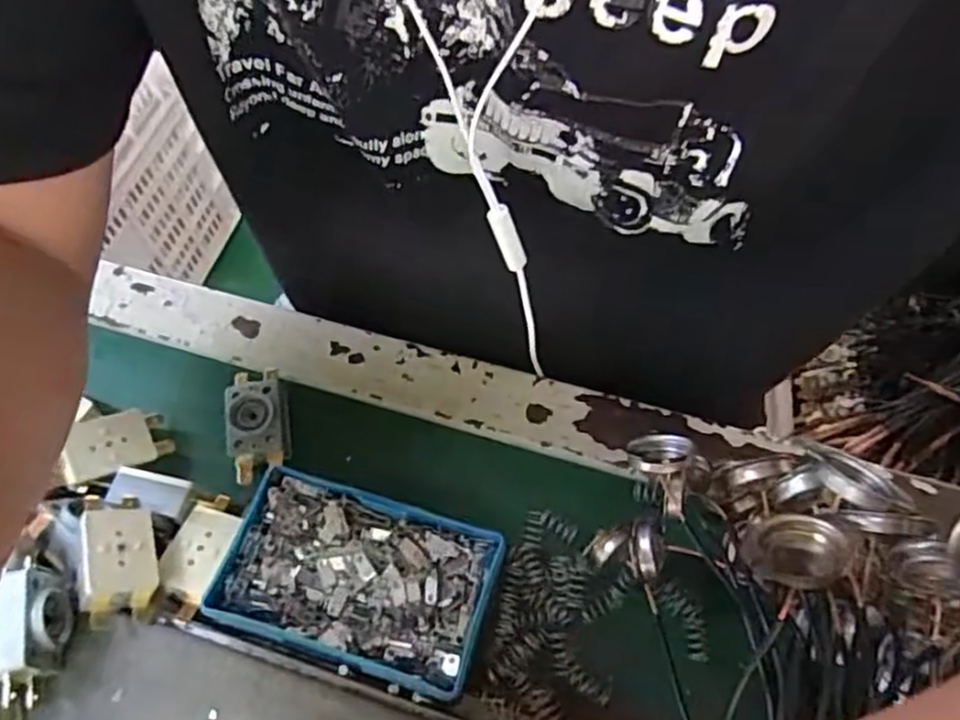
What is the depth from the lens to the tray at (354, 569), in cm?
31.6
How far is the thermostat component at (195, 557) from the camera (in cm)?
32.2
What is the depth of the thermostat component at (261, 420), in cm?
35.9
